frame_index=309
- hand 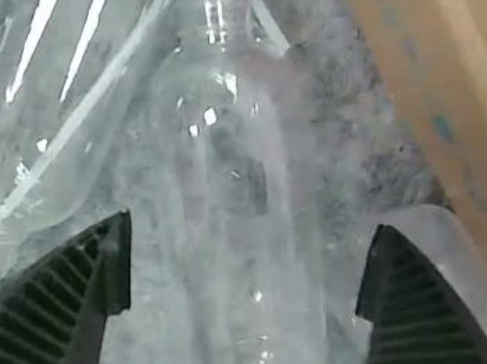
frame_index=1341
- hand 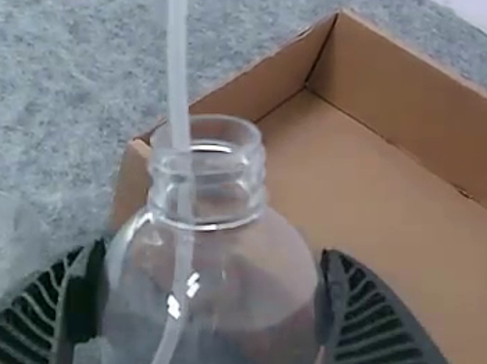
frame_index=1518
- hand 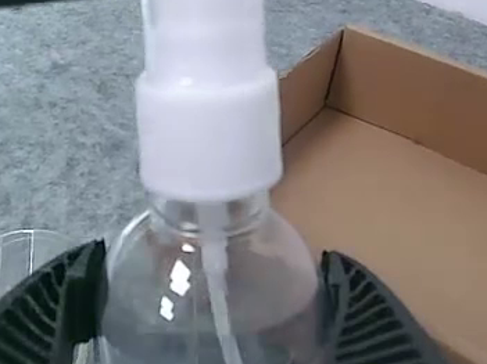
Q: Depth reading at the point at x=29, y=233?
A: 27 cm
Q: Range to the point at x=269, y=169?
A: 10 cm
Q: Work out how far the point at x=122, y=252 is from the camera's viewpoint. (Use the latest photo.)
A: 12 cm
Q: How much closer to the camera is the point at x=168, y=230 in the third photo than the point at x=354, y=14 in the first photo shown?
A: 7 cm
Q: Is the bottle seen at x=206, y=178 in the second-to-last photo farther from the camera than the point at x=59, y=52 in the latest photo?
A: Nope
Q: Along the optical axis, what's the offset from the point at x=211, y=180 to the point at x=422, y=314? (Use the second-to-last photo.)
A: 15 cm
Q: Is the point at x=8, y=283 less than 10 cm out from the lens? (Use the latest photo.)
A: Nope
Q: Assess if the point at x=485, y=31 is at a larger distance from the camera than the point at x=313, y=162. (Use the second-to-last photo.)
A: Yep
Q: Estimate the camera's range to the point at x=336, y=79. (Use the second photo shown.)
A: 33 cm
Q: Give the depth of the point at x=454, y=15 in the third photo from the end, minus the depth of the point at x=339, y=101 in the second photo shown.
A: -20 cm
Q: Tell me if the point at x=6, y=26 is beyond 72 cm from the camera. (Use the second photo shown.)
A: Nope
